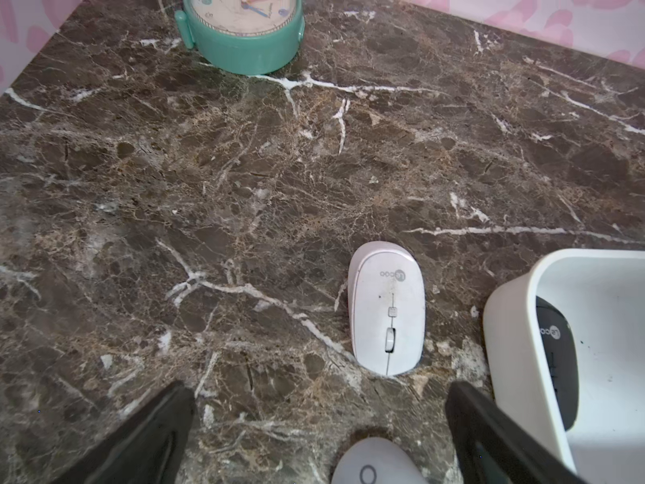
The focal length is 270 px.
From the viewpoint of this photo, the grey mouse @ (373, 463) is 7 inches away.
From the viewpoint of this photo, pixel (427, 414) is 8 inches away.
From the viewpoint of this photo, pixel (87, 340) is 8 inches away.
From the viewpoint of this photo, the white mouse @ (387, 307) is 8 inches away.
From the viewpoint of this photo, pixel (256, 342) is 8 inches away.
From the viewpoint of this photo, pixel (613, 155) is 13 inches away.
